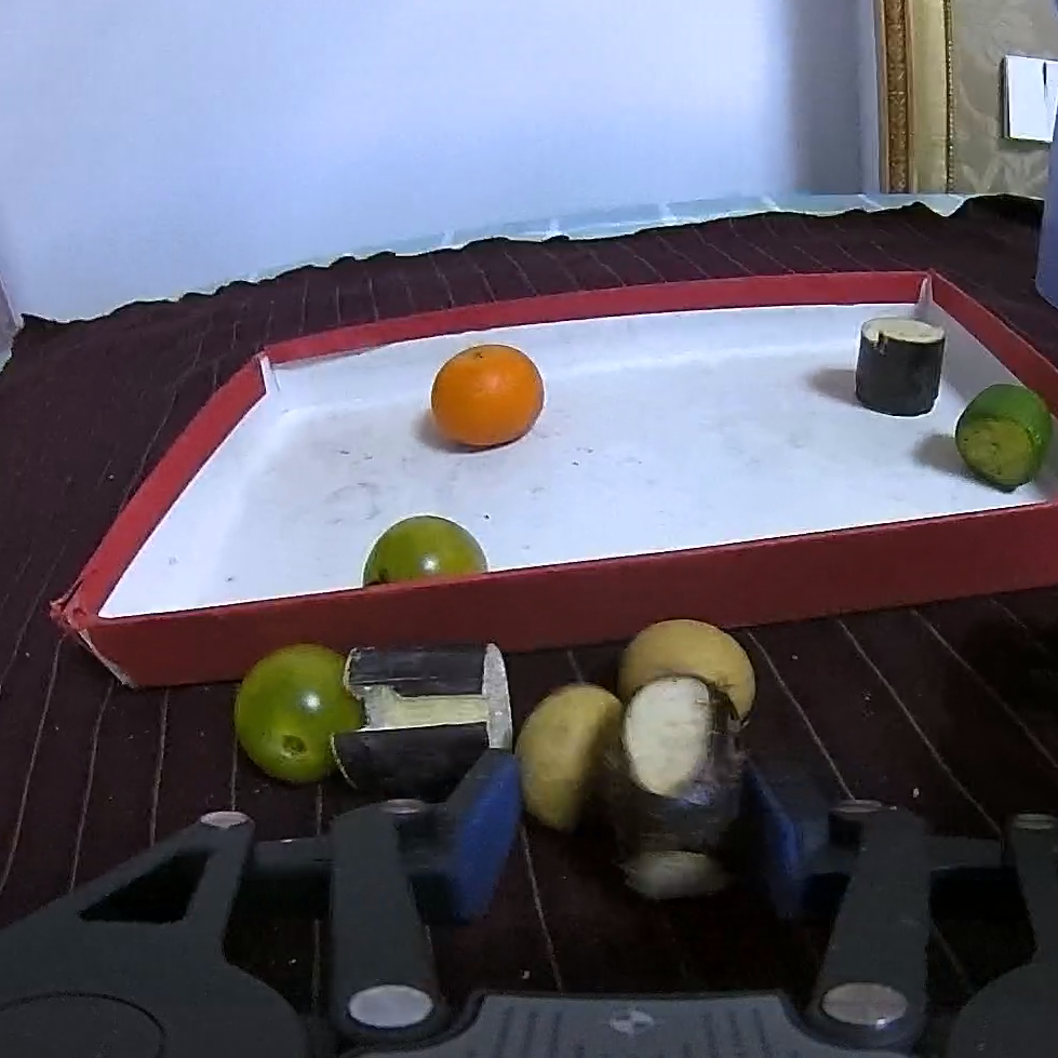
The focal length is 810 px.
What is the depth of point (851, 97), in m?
0.748
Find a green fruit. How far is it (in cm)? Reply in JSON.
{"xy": [425, 553], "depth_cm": 20.0}
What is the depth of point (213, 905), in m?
0.071
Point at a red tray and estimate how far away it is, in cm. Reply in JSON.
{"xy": [596, 583], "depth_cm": 19.2}
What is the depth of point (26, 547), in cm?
29.0
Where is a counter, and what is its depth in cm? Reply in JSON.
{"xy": [44, 461], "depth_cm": 36.2}
